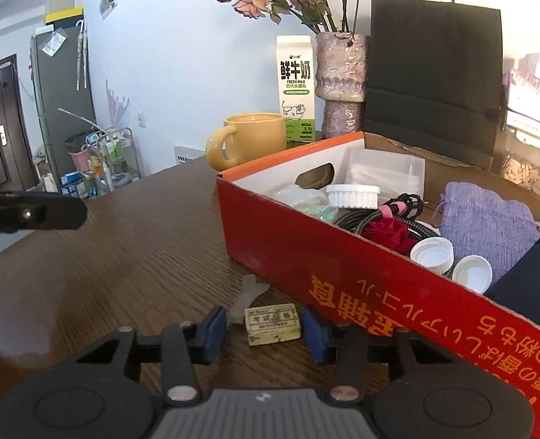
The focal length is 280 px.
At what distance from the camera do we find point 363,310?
0.443ft

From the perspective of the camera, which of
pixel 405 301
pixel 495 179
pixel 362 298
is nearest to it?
pixel 405 301

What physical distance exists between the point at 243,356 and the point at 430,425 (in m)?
0.125

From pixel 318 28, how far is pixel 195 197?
465 millimetres

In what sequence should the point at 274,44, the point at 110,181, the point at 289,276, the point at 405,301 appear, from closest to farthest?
the point at 405,301 → the point at 289,276 → the point at 274,44 → the point at 110,181

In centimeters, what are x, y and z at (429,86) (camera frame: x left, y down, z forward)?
(-27.4, -23.7, 38.2)

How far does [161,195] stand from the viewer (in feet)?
1.165

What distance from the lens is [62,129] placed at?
1936 millimetres

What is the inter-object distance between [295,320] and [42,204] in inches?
6.23

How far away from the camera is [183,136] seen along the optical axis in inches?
46.72

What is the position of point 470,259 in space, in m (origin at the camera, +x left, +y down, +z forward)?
(-0.132, 0.023, 0.146)

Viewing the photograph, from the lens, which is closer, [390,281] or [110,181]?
[390,281]

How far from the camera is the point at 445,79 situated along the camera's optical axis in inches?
13.92

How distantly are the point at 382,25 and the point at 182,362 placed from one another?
22.22 inches

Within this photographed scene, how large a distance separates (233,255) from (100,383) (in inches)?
6.63

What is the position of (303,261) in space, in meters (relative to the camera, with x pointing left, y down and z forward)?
(-0.019, 0.024, 0.155)

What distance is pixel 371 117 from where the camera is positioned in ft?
1.593

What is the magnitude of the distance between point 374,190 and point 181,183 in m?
0.286

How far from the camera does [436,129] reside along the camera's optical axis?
402 mm

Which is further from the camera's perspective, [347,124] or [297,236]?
[347,124]

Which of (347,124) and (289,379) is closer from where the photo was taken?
(289,379)

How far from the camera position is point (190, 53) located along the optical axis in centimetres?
93.5

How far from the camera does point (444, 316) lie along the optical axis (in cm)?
9.9
